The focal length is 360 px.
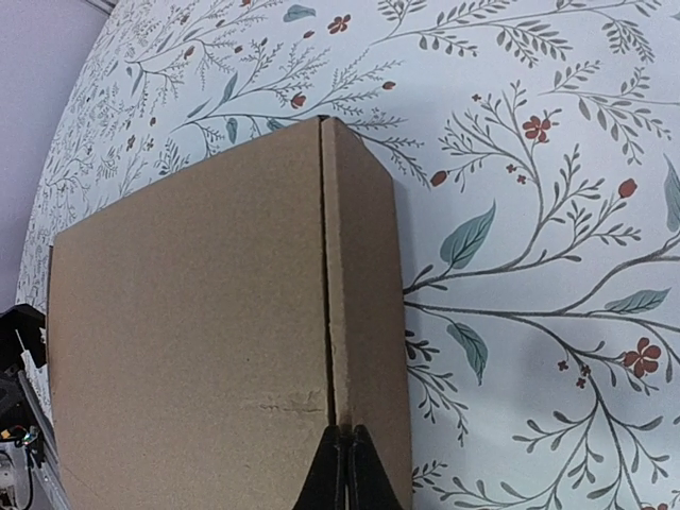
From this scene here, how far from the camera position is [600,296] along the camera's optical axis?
0.116 meters

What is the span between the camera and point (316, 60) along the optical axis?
0.671 feet

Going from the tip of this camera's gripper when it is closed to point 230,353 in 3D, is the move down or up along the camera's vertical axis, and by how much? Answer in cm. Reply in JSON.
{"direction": "up", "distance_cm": 1.8}

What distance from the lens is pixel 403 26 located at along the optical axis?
7.03 inches

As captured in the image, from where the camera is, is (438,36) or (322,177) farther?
(438,36)

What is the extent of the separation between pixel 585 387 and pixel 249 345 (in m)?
0.128

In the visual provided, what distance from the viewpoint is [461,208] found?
0.489 feet

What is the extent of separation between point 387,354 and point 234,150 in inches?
3.78

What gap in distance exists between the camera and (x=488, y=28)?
6.06 inches

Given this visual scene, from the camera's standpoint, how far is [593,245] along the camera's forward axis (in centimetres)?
12.0

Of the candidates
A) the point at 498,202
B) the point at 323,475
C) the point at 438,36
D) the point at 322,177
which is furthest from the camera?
the point at 438,36

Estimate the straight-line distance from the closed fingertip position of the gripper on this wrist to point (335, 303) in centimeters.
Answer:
4.0

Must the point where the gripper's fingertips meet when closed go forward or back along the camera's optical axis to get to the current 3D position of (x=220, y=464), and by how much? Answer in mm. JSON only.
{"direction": "forward", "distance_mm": 20}

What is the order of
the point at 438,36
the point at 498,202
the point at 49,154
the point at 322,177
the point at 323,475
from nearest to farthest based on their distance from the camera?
the point at 323,475
the point at 322,177
the point at 498,202
the point at 438,36
the point at 49,154

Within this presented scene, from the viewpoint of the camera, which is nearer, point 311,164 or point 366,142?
point 311,164

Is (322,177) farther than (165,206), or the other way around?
(165,206)

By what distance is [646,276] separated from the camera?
0.352ft

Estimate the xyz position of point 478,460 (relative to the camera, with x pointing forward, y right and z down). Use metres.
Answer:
(0.127, 0.057, 0.087)

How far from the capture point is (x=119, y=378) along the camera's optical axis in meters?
0.150

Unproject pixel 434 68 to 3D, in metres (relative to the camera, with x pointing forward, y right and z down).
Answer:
(0.165, 0.047, -0.095)

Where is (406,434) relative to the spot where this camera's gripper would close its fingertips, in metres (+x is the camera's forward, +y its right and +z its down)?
(0.043, 0.026, 0.022)

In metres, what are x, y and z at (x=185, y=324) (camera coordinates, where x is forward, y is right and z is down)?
(0.130, -0.060, 0.028)

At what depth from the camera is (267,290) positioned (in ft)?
0.374

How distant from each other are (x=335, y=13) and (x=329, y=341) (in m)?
0.212

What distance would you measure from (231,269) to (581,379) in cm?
14.0

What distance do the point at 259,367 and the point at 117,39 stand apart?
588 millimetres

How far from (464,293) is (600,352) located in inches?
2.46
